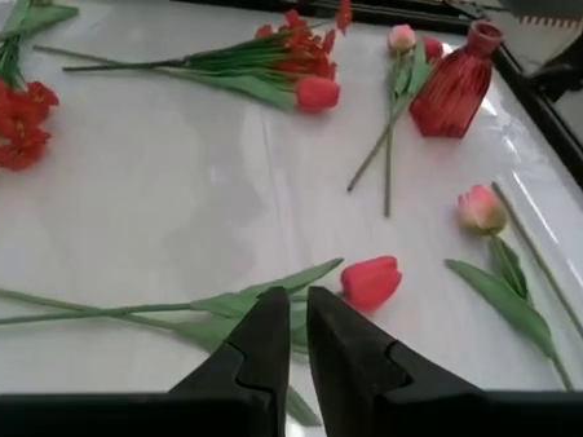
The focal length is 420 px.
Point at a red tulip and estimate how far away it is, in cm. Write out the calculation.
Location: (371, 277)
Edges: (344, 292), (401, 276)
Apparent size = sqrt((401 - 344)**2 + (292 - 276)**2) = 59 px
True size ~ 4.5 cm
Distance from the camera = focal length * true size / apparent size = 420 * 4.5 / 59 = 32.0 cm
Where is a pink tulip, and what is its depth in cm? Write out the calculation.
Location: (482, 219)
Edges: (466, 193), (494, 233)
Apparent size = sqrt((494 - 466)**2 + (233 - 193)**2) = 49 px
True size ~ 4.3 cm
Distance from the camera = focal length * true size / apparent size = 420 * 4.3 / 49 = 36.9 cm
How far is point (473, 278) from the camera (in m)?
0.35
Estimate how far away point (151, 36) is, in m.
0.53
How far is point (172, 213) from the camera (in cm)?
35.5
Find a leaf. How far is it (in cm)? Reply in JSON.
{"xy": [524, 317], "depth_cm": 32.2}
